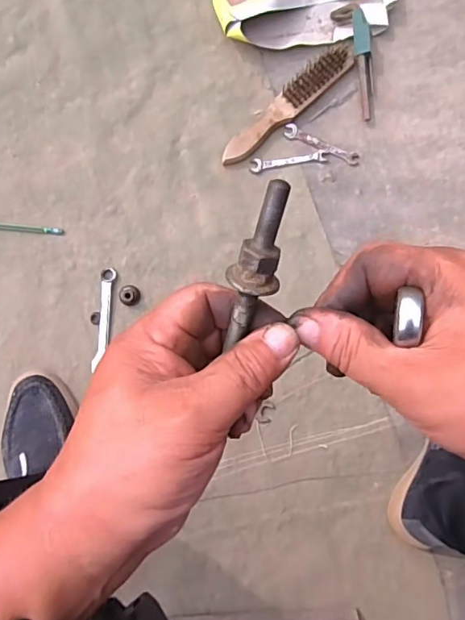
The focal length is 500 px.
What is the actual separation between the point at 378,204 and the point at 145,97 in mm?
389

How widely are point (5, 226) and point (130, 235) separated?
0.182m

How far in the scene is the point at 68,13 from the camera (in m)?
0.750

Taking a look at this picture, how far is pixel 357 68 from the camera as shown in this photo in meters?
0.744

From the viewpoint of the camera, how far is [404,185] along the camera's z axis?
74.7cm

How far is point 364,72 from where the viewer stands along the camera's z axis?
2.439ft

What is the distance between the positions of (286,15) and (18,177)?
482 millimetres

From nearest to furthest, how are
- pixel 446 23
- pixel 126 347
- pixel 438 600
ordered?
pixel 126 347
pixel 438 600
pixel 446 23

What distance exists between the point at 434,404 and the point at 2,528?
0.182 metres

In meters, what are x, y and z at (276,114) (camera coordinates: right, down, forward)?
(0.065, -0.293, 0.737)

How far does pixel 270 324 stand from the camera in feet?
0.755

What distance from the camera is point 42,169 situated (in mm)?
736

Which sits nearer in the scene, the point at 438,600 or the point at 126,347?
the point at 126,347

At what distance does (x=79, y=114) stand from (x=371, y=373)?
2.246 ft

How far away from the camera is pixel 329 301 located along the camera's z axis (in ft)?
0.761

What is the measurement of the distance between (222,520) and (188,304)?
0.556m

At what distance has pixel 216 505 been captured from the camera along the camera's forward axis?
70.6 cm

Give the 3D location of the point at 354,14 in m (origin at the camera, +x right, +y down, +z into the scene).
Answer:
(0.185, -0.447, 0.738)

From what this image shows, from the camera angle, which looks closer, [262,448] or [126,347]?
[126,347]

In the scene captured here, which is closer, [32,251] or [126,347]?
[126,347]

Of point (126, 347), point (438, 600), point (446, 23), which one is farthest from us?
point (446, 23)

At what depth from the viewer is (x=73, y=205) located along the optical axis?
731 mm

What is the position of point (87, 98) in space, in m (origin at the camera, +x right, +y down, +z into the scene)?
(-0.222, -0.323, 0.743)
